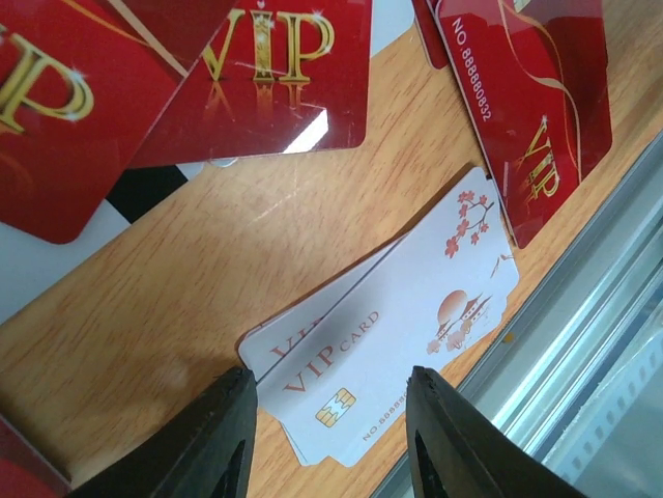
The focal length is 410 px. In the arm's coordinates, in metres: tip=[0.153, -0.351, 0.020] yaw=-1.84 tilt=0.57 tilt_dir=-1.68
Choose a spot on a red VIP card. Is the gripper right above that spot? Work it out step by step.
Red VIP card: at (280, 82)
Going straight down, the gripper lands at: (307, 364)
Offset right in the image ≈ -0.006 m
Offset up in the image ≈ 0.067 m
Image right, in the arm's axes = (cos(yaw), sin(yaw)) = (cos(-1.84), sin(-1.84)) = (-0.266, -0.964)
Image up, in the arm's axes = (-sin(yaw), cos(yaw)) = (0.964, -0.266)
Move = offset right × image right + offset up × image up = -0.006 × (-0.266, -0.964) + 0.067 × (0.964, -0.266) = (0.066, -0.012) m
Target = tip + move = (0.153, -0.351) + (0.066, -0.012) = (0.219, -0.363) m
Length of the move = √(0.066² + (-0.012)²) = 0.067 m
Lined up (within 0.02 m)? 0.067 ≥ 0.02, so no
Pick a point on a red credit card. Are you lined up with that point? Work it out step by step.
Red credit card: at (528, 57)
Going straight down, the gripper lands at: (307, 364)
Offset right in the image ≈ 0.066 m
Offset up in the image ≈ 0.074 m
Image right, in the arm's axes = (cos(yaw), sin(yaw)) = (cos(-1.84), sin(-1.84)) = (-0.266, -0.964)
Image up, in the arm's axes = (-sin(yaw), cos(yaw)) = (0.964, -0.266)
Move = offset right × image right + offset up × image up = 0.066 × (-0.266, -0.964) + 0.074 × (0.964, -0.266) = (0.054, -0.083) m
Target = tip + move = (0.153, -0.351) + (0.054, -0.083) = (0.207, -0.434) m
Length of the move = √(0.054² + (-0.083)²) = 0.099 m
Lined up (within 0.02 m)? 0.099 ≥ 0.02, so no
